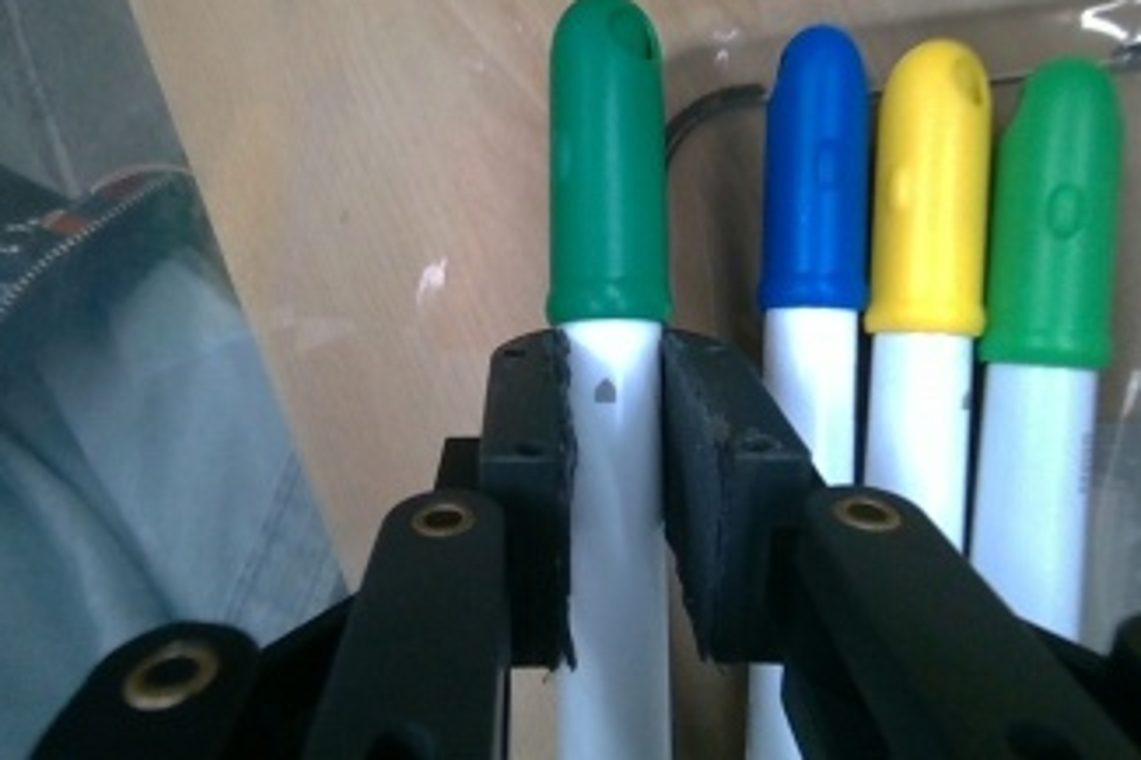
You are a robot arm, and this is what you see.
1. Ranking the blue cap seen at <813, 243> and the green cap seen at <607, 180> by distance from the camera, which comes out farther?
blue cap
